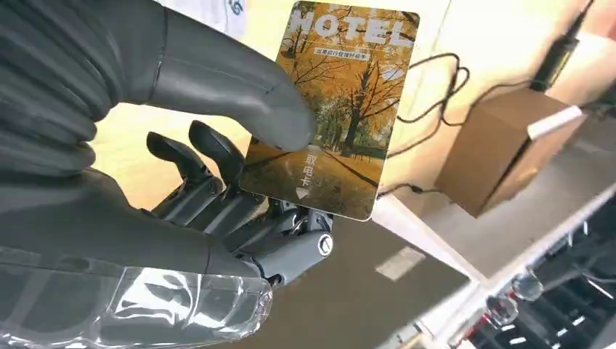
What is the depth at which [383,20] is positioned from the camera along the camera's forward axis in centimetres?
12.4

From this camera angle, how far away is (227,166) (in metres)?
0.156

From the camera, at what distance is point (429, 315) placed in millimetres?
326

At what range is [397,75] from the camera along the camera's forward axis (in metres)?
0.121

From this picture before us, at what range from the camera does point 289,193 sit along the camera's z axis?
130 mm
